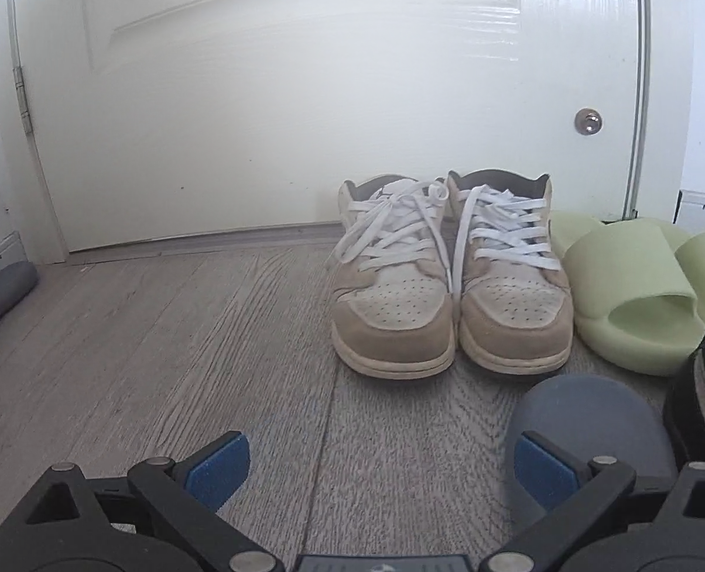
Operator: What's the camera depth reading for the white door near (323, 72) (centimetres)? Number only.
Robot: 43.5
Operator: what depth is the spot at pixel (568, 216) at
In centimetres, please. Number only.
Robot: 44.7
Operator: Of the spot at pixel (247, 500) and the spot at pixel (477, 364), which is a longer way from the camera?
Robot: spot at pixel (477, 364)
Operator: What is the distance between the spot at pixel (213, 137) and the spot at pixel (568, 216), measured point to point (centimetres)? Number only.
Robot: 41.7
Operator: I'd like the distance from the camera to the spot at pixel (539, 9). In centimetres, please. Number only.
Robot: 36.4
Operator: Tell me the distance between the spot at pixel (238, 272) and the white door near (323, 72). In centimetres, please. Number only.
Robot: 23.7
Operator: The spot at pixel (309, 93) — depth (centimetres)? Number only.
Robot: 44.8
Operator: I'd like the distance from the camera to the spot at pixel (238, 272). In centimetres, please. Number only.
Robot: 47.5
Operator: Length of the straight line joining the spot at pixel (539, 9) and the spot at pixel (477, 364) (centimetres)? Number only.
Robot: 37.1
